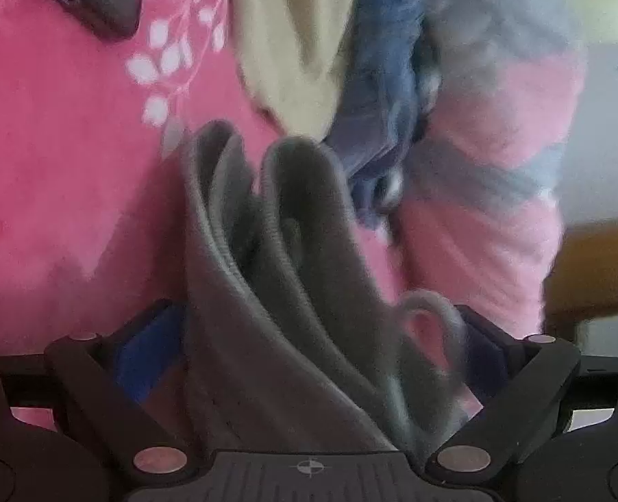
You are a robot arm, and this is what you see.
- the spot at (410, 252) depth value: 87 centimetres
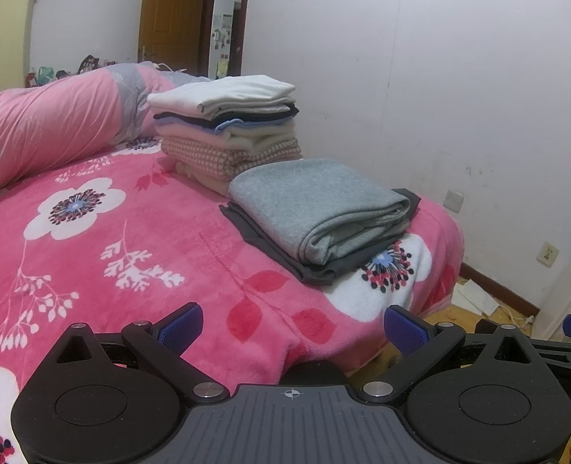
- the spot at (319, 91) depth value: 149 centimetres
